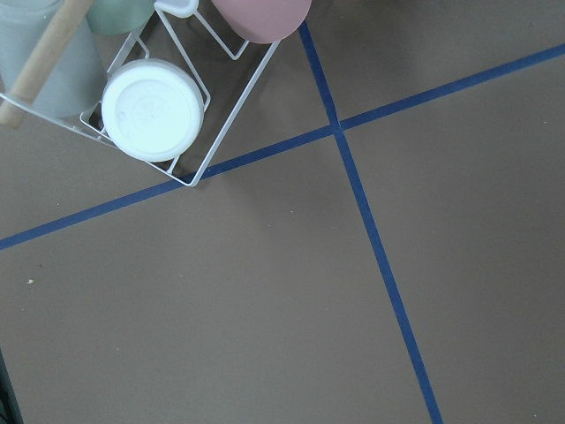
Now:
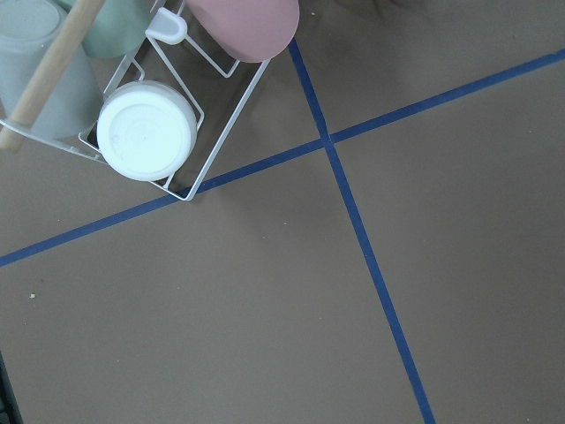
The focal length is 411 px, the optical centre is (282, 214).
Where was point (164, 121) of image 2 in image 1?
[173, 98]
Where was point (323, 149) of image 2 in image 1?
[332, 136]
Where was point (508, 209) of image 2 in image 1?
[520, 202]
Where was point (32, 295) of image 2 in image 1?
[30, 280]
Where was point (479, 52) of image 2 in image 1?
[496, 39]
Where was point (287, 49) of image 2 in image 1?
[297, 32]
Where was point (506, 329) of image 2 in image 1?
[515, 323]
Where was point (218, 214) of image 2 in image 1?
[223, 200]
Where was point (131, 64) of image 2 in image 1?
[136, 43]
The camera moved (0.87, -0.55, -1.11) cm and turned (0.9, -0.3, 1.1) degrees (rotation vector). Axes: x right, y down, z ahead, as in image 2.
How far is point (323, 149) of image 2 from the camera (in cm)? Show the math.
In image 1: (332, 136)
Lens distortion: small
Without the rotation = (332, 136) rotated by (-0.9, 0.3, -1.1) degrees = (333, 142)
Disparity in x = 333 − 323 = 10 px
Pixels from centre = 333 − 282 = 51 px
Depth = (focal length × move right − pixels from centre × move ahead) / disparity = (411 × 0.87 − 51 × (-1.11)) / 10 = (357.57 − (-56.61)) / 10 = 414.18 / 10 = 41.4 cm
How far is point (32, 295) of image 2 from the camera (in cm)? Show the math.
In image 1: (30, 280)
Lens distortion: small
Without the rotation = (30, 280) rotated by (-0.9, 0.3, -1.1) degrees = (34, 291)
Disparity in y = 291 − 295 = -4 px, too small to triangulate
Depth ≈ 42.8 cm
